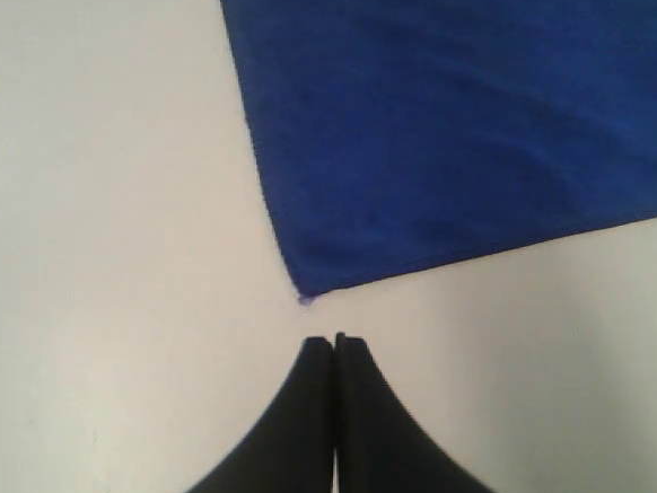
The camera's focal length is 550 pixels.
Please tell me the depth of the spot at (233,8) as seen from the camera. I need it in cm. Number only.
35.5

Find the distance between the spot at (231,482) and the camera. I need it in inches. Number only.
2.7

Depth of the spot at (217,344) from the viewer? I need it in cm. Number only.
28.4

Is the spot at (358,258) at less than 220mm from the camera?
no

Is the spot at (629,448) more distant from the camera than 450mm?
no

